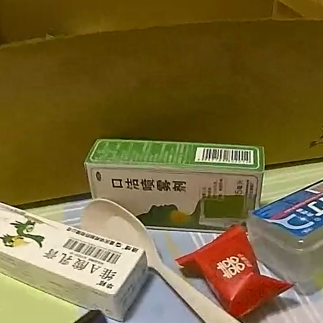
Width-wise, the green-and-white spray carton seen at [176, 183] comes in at 6.4 centimeters.
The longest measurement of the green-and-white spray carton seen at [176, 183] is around 12.0 centimeters.
